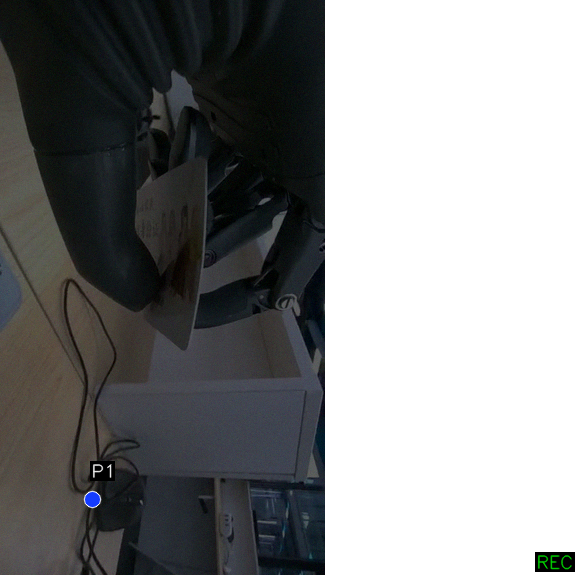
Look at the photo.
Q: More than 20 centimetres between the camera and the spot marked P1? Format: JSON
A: {"value": true}
